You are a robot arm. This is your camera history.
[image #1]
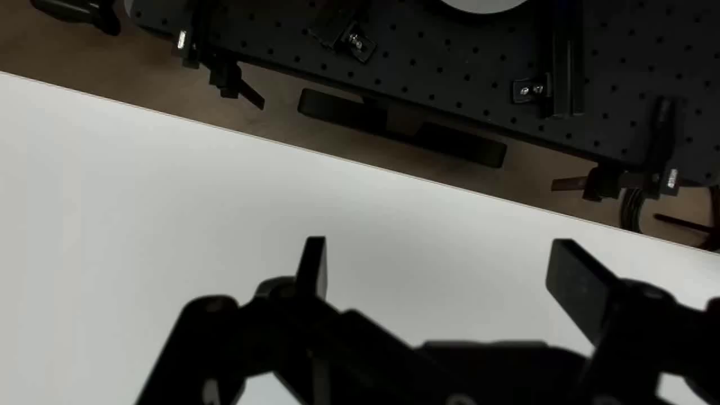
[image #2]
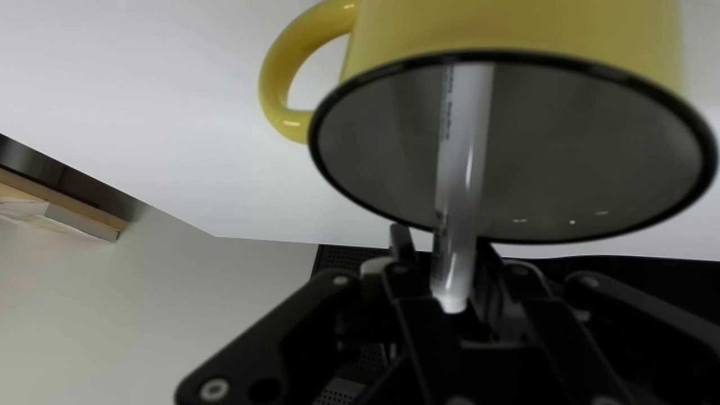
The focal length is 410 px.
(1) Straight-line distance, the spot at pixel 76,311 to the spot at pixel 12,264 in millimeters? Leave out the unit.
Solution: 344
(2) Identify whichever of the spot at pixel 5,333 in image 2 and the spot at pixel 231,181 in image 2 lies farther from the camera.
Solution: spot at pixel 5,333 in image 2
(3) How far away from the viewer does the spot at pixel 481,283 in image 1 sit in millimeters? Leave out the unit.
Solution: 479
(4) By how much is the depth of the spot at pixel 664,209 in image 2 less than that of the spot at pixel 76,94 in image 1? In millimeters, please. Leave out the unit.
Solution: 379
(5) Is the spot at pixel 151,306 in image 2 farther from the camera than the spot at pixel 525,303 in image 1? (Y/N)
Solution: Y
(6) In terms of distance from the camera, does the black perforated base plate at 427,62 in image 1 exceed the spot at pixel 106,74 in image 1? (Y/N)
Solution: N
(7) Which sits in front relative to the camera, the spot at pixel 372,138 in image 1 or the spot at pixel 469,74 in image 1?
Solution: spot at pixel 469,74 in image 1
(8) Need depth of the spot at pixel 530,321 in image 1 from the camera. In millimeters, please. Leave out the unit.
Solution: 479
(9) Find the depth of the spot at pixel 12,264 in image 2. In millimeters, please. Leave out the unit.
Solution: 1265
